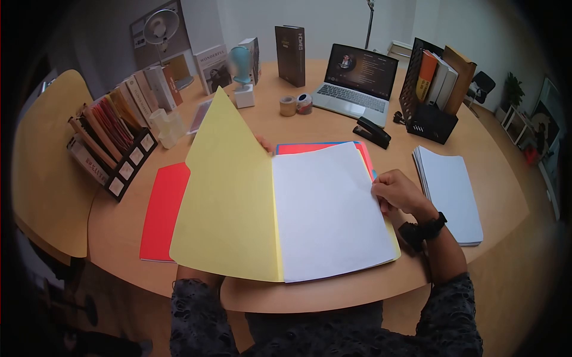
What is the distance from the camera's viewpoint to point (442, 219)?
25.3 centimetres

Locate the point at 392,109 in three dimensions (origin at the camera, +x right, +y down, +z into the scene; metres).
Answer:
(0.414, -0.289, 0.623)

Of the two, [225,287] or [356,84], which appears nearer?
[225,287]

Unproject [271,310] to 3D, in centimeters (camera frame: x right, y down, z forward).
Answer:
(-3.9, 25.8, 29.4)

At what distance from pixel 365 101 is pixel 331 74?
0.213m

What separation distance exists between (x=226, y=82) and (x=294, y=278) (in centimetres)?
87.7

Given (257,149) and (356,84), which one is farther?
(356,84)

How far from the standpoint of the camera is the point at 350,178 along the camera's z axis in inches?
15.51

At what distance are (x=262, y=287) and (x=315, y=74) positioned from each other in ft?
2.676

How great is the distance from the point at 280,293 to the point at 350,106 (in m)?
1.479

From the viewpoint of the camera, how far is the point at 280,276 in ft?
0.940

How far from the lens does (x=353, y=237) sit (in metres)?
0.316

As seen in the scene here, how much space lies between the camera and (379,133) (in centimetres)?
47.9

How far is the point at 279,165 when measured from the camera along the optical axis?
433 millimetres

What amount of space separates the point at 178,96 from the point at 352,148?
823 millimetres

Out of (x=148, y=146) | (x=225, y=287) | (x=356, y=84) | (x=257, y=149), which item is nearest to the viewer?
(x=225, y=287)

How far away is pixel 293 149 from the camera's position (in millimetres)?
462

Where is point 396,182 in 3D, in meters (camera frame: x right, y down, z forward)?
(0.199, 0.005, 0.305)

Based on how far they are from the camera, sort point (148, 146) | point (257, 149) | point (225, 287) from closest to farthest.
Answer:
point (225, 287), point (257, 149), point (148, 146)

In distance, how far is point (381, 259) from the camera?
0.288 metres

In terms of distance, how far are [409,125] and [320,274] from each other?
56.4 cm

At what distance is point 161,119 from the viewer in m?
0.483
